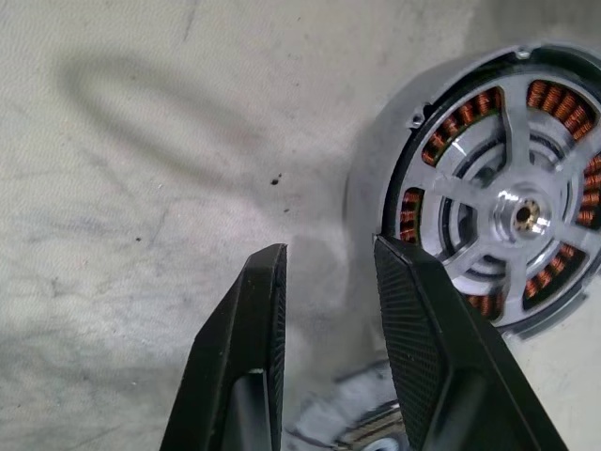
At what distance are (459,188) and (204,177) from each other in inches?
2.98

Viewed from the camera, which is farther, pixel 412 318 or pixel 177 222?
pixel 177 222

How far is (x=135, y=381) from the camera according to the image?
0.122 metres

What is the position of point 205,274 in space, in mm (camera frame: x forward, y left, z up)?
(118, 29, -16)

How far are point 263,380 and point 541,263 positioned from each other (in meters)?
0.109

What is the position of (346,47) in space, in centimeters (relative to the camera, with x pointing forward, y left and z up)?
(11.1, -1.5, 5.4)

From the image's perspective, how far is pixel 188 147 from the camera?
107 millimetres

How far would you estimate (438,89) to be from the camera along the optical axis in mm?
110

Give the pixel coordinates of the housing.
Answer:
(507, 188)

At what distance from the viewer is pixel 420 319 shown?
68 mm

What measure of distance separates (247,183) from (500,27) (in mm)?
101

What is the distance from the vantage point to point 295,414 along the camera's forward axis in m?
0.136

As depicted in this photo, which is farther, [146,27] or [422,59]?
[422,59]

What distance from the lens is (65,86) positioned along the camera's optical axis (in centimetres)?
9.6

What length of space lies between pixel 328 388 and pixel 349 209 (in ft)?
0.222

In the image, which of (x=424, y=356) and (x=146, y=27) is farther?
(x=146, y=27)

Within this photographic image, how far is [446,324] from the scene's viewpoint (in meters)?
0.064

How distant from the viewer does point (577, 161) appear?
11.6cm
